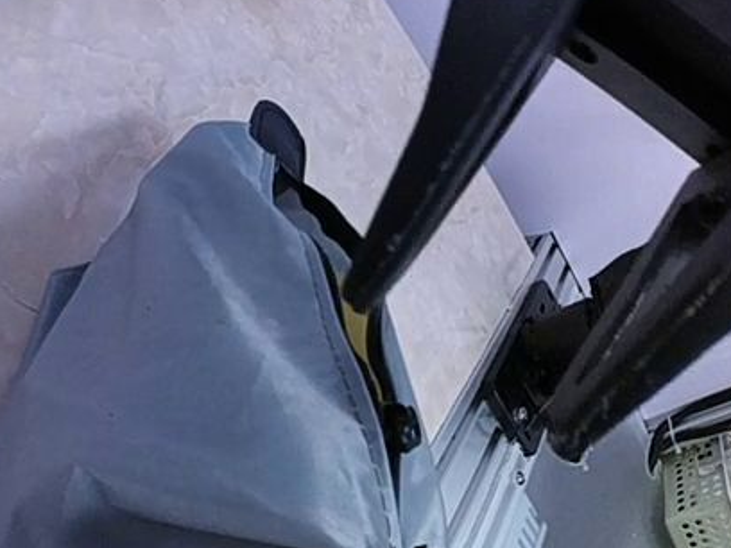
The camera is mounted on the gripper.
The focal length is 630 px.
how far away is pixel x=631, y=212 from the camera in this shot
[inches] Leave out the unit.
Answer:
25.5
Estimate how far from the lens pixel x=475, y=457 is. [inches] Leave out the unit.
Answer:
15.5
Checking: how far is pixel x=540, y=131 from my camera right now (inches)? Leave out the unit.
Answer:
25.8
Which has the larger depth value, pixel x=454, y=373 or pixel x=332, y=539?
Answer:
pixel x=454, y=373
